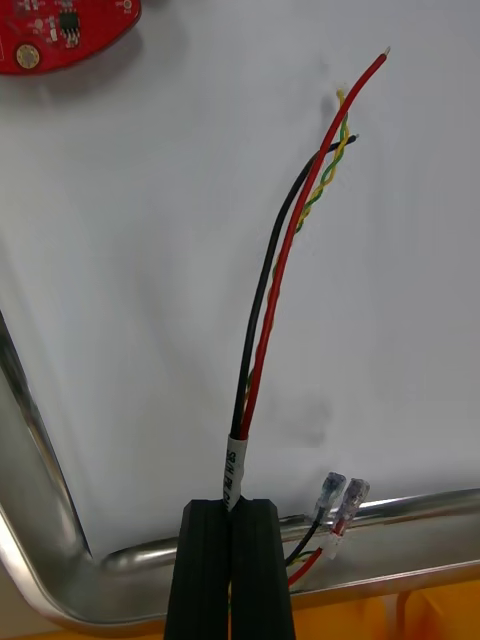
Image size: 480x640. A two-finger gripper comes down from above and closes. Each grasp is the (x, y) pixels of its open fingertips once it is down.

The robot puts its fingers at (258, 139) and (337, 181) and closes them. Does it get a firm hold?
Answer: No

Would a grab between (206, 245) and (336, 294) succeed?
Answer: Yes

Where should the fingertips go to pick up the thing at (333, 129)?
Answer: [[223, 215], [343, 268]]

